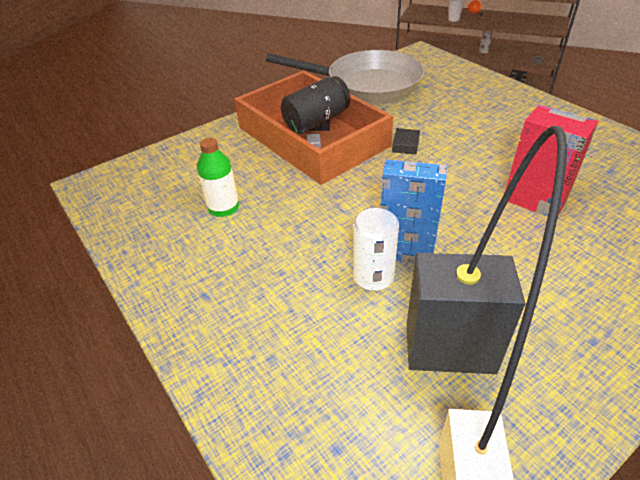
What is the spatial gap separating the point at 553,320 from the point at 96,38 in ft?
13.057

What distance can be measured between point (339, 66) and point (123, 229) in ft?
2.347

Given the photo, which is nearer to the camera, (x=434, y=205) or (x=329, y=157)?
(x=434, y=205)

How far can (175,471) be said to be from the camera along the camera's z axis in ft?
4.490

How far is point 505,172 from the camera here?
0.977 m

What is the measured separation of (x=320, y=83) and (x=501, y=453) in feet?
2.491

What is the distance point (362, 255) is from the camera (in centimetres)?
72.3

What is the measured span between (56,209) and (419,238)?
79.13 inches

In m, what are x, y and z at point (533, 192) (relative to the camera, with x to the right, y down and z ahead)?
(0.380, -0.085, 0.865)

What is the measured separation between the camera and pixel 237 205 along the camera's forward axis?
92.8cm

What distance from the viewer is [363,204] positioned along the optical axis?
926 mm

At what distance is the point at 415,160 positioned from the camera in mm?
1020

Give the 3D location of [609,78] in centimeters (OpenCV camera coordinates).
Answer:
(172.1, -96.0, 289.1)

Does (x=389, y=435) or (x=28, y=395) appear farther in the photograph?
(x=28, y=395)

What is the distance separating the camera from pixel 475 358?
2.080ft

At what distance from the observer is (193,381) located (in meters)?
0.671

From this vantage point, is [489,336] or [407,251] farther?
[407,251]
